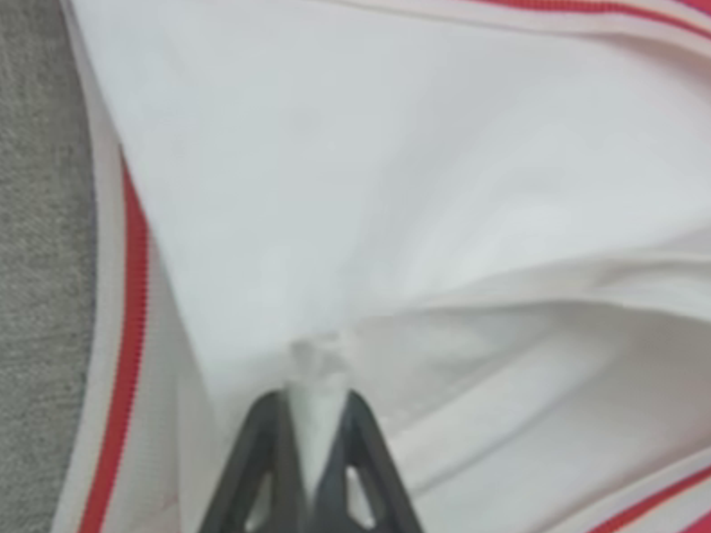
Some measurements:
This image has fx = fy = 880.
- farther of the point at column 374, row 288 and the point at column 568, row 43: the point at column 568, row 43
- the point at column 162, row 499 depth: 140 mm
- the point at column 521, row 275 observed depth: 140 mm
- the point at column 8, row 297 distance from viewpoint: 138 mm
- camera-to-point at column 591, row 207 distance: 153 mm
- camera depth of the point at column 632, row 146: 162 mm
- 3D dist the point at column 8, row 297 to the point at column 162, row 499: 42 mm
